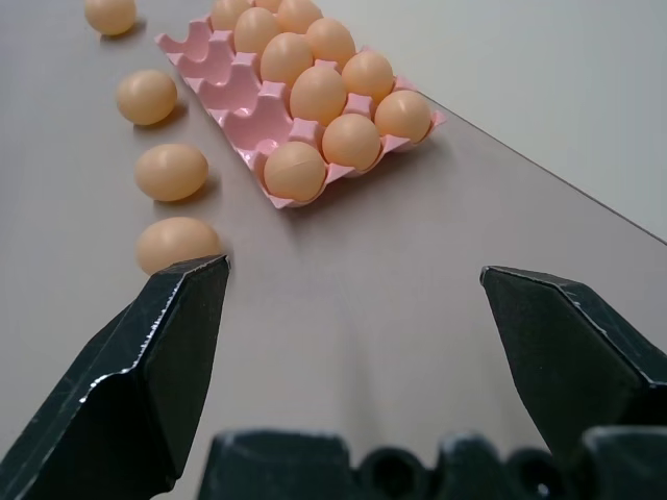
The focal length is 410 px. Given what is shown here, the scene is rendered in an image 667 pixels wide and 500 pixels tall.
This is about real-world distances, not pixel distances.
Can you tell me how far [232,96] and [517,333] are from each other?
11.68 inches

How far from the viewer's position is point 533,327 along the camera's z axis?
81 millimetres

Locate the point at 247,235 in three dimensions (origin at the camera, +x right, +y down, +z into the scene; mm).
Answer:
(-53, -10, 271)

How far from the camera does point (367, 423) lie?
190 mm

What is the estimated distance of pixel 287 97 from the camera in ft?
0.972

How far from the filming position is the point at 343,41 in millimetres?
314

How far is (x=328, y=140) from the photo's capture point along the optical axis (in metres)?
0.265

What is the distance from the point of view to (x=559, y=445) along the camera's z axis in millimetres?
73

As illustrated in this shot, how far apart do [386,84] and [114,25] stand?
29.0 centimetres

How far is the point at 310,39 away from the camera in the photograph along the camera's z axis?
311 mm

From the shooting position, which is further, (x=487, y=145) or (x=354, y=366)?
(x=487, y=145)

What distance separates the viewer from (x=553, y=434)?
74 mm

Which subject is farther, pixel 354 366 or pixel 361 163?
pixel 361 163

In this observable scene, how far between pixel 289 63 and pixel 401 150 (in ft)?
0.343

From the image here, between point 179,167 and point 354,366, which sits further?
point 179,167

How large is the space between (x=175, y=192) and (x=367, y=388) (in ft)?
0.568

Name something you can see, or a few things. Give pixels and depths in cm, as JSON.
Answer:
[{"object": "carton", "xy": [224, 88], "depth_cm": 31.9}]

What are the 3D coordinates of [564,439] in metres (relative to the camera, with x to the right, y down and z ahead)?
(0.041, 0.033, 0.071)
